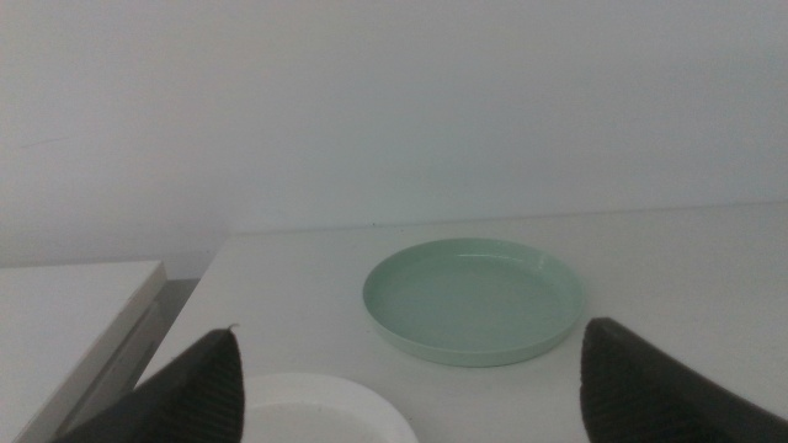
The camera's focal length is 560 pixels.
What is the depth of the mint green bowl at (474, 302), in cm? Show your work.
Actual size ≈ 18.3 cm
Edge pixels: (365, 302), (582, 302)
Size in pixels = 582 − 365 = 217 px
Depth = focal length × actual size / size in pixels = 560 × 18.3 / 217 = 47.2 cm
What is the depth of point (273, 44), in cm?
57.9
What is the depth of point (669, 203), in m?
0.65
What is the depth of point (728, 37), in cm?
56.8
